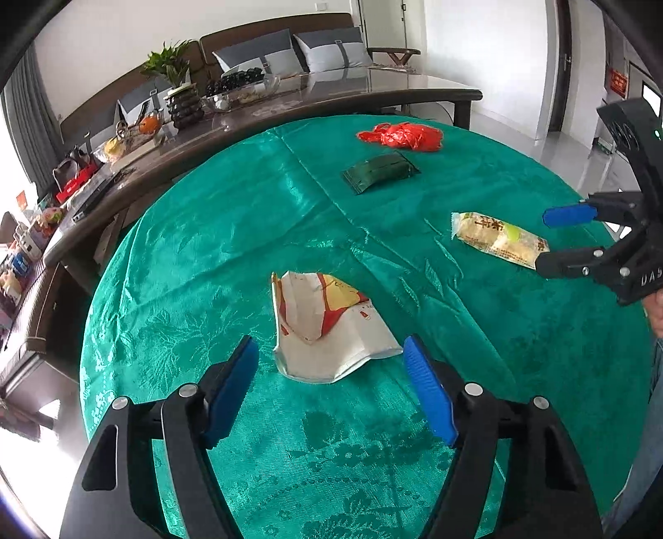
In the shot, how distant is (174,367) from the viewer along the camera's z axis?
147mm

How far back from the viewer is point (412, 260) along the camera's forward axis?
7.11 inches

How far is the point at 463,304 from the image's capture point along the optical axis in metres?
0.151

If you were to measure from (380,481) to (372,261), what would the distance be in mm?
144

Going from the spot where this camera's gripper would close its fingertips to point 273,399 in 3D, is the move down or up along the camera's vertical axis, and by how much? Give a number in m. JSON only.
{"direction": "down", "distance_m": 0.035}

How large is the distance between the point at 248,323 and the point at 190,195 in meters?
0.243

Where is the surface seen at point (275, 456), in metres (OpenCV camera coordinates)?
(-0.030, 0.096, 0.109)

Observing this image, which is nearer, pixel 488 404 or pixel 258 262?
pixel 488 404

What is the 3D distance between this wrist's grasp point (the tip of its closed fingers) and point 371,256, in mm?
81

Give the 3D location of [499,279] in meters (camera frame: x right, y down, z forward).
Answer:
(0.125, 0.001, 0.159)

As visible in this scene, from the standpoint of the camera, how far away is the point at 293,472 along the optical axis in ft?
0.336

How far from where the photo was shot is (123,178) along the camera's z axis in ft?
1.261

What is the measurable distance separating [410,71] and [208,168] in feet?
5.818

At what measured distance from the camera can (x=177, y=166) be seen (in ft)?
1.215

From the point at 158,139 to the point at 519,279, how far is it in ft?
2.582

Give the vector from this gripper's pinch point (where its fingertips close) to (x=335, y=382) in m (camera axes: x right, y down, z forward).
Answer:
(0.003, 0.023, 0.002)

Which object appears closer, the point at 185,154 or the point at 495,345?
the point at 495,345

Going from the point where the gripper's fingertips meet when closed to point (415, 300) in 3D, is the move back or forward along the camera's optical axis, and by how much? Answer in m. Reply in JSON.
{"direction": "forward", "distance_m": 0.028}

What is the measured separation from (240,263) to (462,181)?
0.809 feet

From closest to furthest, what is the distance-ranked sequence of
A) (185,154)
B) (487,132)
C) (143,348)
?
(143,348) → (185,154) → (487,132)

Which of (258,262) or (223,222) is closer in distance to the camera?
(258,262)

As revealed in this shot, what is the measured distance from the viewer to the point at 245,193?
27.6cm

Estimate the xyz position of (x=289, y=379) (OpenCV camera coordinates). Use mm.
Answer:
(-24, 59, 138)

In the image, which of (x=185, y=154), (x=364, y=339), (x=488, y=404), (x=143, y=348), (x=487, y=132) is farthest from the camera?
(x=487, y=132)

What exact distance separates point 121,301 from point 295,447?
22.1 centimetres

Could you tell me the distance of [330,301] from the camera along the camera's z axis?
13.7 centimetres

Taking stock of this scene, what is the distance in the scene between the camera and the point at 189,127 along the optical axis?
1.750ft
